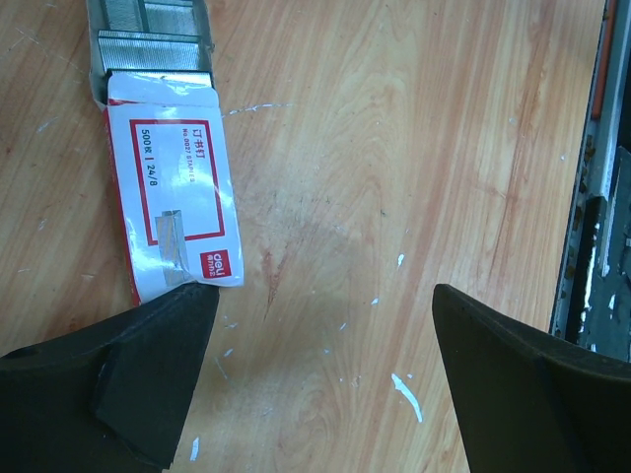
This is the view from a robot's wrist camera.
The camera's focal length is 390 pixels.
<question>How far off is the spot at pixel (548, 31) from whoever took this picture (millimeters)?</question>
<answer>~268 mm</answer>
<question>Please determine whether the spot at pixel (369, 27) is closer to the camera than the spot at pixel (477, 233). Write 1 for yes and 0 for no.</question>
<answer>1</answer>
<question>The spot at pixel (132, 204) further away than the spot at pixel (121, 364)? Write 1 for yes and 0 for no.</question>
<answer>1</answer>
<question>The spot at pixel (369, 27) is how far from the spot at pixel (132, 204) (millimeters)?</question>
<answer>~146 mm</answer>
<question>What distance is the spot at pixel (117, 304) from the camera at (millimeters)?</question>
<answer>~137 mm</answer>
